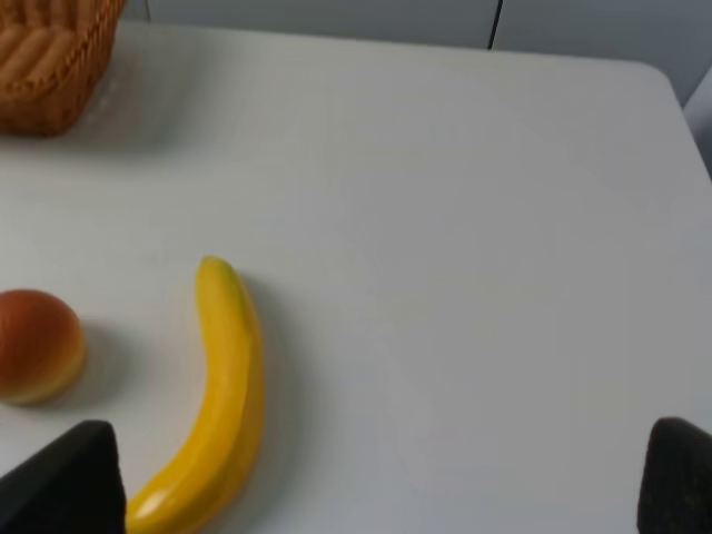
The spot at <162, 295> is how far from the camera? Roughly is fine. 448 millimetres.
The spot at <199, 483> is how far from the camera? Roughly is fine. 333 millimetres.
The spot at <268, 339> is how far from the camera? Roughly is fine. 432 millimetres.
